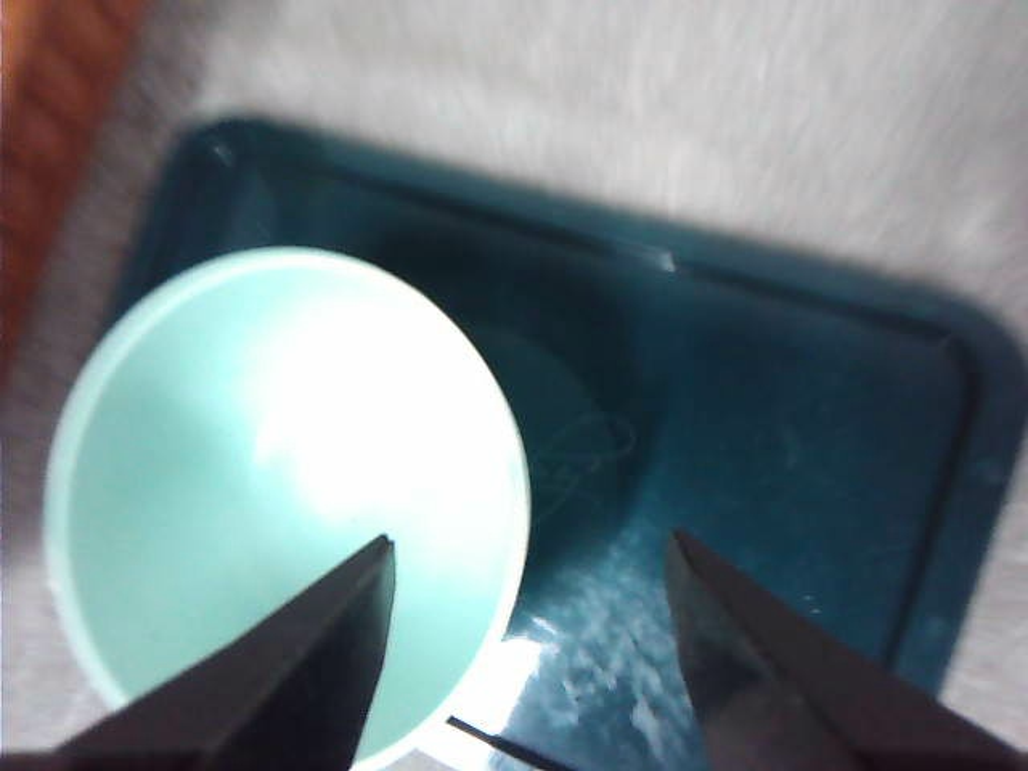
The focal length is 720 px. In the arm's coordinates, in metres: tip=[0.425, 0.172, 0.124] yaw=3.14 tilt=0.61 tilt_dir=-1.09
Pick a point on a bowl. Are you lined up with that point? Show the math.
Bowl: at (273, 482)
Where the gripper would land if lowered straight down: (619, 537)
Offset right in the image ~ -0.101 m
Offset up in the image ~ 0.015 m
Image right, in the arm's axes = (cos(yaw), sin(yaw)) = (cos(3.14), sin(3.14)) = (-1.000, 0.002)
Image up, in the arm's axes = (-sin(yaw), cos(yaw)) = (-0.002, -1.000)
Move = offset right * image right + offset up * image up = -0.101 * (-1.000, 0.002) + 0.015 * (-0.002, -1.000) = (0.101, -0.015) m
New position = tip + move = (0.425, 0.172) + (0.101, -0.015) = (0.526, 0.157) m
Length of the move = sqrt(0.101**2 + (-0.015)**2) = 0.102 m
Lined up (within 0.02 m)? 0.102 >= 0.02, so no
